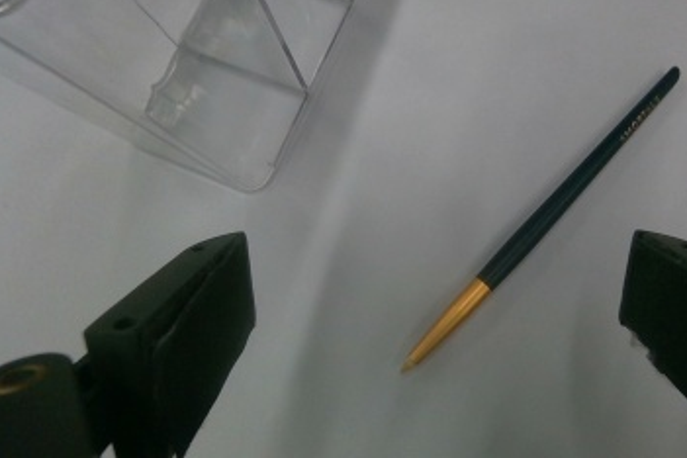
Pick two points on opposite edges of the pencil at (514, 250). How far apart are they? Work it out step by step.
Actual size ≈ 14.8 cm
Endpoints: (402, 371), (678, 74)
Apparent size = sqrt((678 - 402)^2 + (371 - 74)^2) = 405 px
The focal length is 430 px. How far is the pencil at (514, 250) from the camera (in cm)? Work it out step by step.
Depth = focal length * actual size / apparent size = 430 * 14.8 / 405 = 15.7 cm
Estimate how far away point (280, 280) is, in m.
0.15
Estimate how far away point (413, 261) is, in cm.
15.0
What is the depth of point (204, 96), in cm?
16.1
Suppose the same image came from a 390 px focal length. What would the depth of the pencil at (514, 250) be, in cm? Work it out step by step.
Depth = focal length * actual size / apparent size = 390 * 14.8 / 405 = 14.3 cm
